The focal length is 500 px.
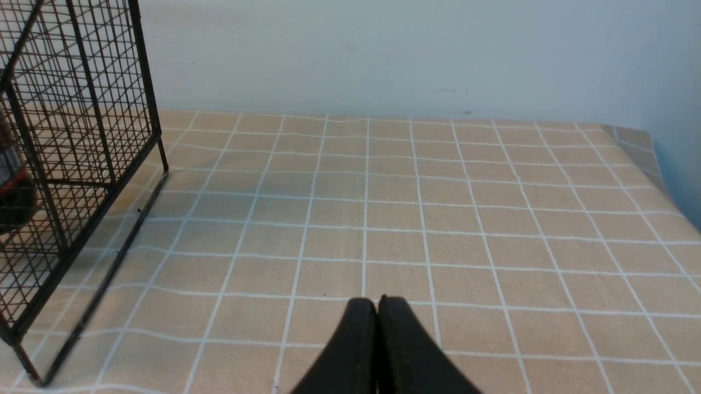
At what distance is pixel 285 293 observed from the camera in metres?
0.34

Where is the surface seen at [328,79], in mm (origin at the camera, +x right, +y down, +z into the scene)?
(-38, -146, 571)

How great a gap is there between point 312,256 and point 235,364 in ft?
0.34

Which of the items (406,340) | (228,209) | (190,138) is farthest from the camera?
(190,138)

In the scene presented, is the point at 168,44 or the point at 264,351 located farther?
the point at 168,44

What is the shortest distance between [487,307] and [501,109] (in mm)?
328

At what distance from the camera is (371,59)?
55.6 centimetres

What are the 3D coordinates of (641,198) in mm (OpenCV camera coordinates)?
(247, -6, 440)

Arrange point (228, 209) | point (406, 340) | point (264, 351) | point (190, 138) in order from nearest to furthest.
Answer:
point (406, 340)
point (264, 351)
point (228, 209)
point (190, 138)

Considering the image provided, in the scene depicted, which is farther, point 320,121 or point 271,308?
point 320,121

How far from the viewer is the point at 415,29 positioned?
0.54m

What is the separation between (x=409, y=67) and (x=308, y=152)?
15.8 cm

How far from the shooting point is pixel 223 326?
0.32m

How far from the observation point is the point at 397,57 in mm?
555

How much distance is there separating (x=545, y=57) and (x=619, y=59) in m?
0.08

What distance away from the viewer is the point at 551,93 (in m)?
0.58

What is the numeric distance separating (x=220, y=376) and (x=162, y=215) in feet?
0.59

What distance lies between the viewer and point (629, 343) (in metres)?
0.31

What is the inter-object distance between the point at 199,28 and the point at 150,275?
30.5cm

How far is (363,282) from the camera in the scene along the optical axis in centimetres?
34.9

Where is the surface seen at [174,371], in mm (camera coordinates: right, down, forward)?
(-107, 95, 286)

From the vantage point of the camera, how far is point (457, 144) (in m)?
0.53

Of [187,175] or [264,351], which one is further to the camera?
[187,175]
